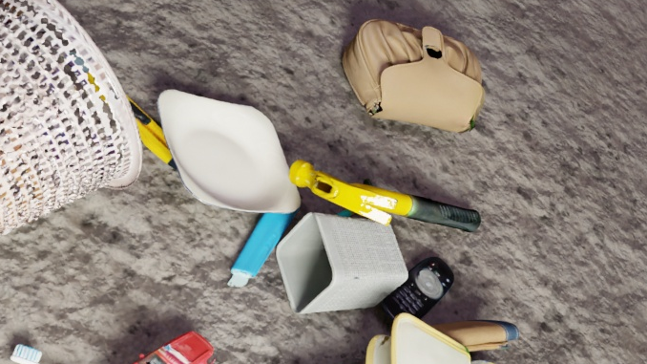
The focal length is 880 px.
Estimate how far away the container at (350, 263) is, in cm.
98.7
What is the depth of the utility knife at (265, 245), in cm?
99.2
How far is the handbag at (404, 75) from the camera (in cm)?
122.3
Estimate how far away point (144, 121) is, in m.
0.98
